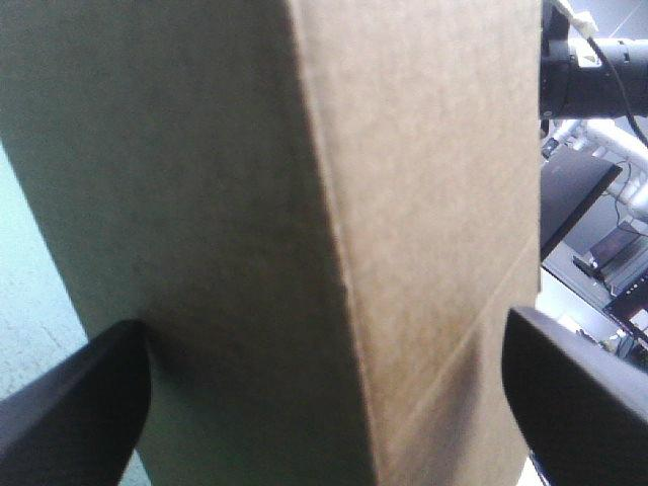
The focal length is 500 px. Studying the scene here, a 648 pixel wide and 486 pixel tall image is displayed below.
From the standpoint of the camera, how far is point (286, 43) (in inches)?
2.62

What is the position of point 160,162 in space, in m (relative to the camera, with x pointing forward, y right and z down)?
(0.091, -0.029, -0.010)

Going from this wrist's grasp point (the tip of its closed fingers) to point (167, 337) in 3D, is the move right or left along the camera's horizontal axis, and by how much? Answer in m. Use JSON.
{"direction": "left", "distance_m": 0.036}

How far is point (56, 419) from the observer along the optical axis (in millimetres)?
81

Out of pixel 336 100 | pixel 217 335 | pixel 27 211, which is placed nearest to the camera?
pixel 336 100

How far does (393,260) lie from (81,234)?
0.249 ft

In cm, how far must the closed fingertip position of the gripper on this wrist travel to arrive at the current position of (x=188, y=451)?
4.6

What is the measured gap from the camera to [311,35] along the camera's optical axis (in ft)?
0.221

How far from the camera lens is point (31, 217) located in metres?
0.525

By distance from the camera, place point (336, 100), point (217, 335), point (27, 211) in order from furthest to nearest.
1. point (27, 211)
2. point (217, 335)
3. point (336, 100)

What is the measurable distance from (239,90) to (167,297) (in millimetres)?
53

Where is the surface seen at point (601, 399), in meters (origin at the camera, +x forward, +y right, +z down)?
(0.082, 0.046, 0.029)

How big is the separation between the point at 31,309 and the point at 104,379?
0.402m

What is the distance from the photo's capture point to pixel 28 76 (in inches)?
4.23

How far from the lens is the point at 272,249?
8.2 cm

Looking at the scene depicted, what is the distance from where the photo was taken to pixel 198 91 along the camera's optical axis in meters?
0.079

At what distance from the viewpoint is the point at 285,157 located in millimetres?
74

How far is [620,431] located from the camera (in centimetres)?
7.7

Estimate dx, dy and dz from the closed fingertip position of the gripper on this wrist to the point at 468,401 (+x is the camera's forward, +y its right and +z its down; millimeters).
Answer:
(8, 36, 15)

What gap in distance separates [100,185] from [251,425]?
60mm

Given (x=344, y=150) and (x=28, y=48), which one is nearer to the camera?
(x=344, y=150)

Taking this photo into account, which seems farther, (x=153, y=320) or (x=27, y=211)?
(x=27, y=211)

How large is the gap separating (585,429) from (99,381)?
88 mm

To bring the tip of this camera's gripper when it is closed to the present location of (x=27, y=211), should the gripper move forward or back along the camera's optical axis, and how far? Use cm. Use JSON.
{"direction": "forward", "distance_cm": 40.8}

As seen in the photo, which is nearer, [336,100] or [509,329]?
[336,100]

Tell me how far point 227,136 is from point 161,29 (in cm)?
2.0

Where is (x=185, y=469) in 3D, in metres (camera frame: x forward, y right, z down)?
(0.135, -0.036, 0.067)
